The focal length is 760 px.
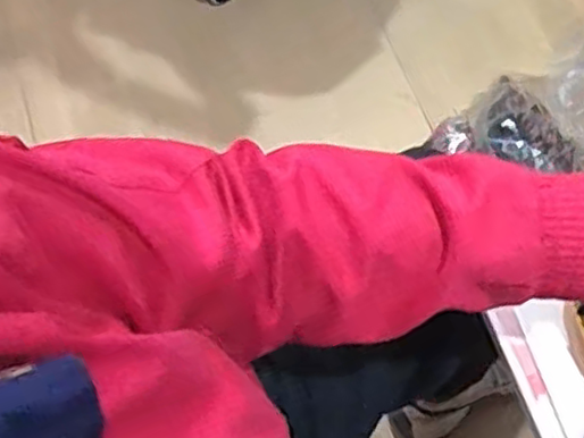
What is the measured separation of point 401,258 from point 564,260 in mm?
88

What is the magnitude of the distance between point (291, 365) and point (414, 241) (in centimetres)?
22.3

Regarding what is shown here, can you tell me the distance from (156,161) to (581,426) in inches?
12.84

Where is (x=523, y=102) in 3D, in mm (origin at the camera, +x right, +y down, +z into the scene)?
(346, -174, 1113)

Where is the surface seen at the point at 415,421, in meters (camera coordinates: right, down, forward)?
(0.158, 0.260, 0.946)

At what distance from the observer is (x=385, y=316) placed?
1.375ft

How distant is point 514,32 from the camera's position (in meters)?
1.331

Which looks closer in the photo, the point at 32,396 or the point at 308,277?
the point at 32,396

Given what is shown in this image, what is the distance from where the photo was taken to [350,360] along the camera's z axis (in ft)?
1.939

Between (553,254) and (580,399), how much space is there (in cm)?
15.9

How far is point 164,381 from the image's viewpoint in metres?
0.297

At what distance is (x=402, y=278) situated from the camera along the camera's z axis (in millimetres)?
407

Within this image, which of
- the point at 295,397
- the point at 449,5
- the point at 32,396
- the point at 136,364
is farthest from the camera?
the point at 449,5

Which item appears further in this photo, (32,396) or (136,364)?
(136,364)

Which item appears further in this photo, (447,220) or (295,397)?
(295,397)

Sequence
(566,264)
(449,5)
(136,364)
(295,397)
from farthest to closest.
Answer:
1. (449,5)
2. (295,397)
3. (566,264)
4. (136,364)

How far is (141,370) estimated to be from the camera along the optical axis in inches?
11.35

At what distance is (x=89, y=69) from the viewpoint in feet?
4.338

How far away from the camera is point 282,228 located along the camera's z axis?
0.398m

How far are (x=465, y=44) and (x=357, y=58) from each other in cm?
21.3

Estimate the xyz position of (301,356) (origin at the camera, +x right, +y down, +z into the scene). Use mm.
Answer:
(8, 107, 586)

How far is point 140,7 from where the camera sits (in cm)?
134.6

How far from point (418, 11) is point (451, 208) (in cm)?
100.9
